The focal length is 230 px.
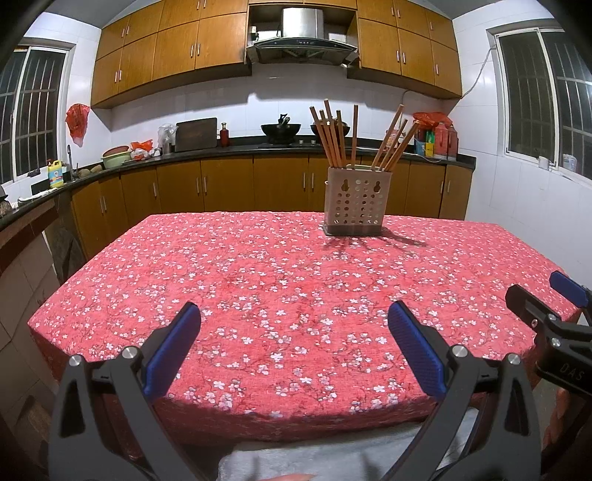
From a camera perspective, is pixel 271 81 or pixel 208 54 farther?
pixel 271 81

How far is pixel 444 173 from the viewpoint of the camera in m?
1.558

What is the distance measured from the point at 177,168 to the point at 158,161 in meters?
0.178

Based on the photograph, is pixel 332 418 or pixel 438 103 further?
pixel 438 103

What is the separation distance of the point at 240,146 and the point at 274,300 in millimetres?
1735

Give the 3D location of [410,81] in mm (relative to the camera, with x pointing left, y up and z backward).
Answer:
(-1042, 1445, -1479)

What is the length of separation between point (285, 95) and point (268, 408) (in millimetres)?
2168

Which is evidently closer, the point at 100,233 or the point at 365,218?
the point at 365,218

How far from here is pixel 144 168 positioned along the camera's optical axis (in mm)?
1395

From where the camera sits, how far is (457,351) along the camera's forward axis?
0.061 m

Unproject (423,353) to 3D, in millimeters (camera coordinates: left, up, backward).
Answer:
(-51, -44, -72)

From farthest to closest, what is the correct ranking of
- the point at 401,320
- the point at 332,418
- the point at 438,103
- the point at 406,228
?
the point at 438,103 > the point at 406,228 > the point at 332,418 > the point at 401,320

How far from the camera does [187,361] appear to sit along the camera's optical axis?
0.190 meters

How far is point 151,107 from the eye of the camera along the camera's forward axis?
1.653 metres

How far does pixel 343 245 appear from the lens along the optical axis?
43.3 cm

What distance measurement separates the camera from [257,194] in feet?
5.147

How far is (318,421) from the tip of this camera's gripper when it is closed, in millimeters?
121

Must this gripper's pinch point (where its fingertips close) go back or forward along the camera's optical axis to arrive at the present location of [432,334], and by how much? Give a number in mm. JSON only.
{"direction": "back", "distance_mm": 54}

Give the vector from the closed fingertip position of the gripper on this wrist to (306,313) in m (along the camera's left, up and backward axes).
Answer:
(-0.014, -0.052, -0.136)

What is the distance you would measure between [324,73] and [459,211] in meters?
1.798

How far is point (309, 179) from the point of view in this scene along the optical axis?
5.066 ft

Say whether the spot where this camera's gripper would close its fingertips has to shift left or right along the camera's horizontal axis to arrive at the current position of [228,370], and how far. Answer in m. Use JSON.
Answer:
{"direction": "left", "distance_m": 0.064}

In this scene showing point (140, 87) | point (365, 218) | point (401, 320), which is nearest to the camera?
point (401, 320)

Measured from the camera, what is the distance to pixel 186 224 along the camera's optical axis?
0.523m

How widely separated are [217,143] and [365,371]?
2127mm

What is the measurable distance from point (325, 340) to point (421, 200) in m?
1.807

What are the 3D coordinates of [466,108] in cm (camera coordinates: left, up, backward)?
(-165.1, 128.4, -142.8)
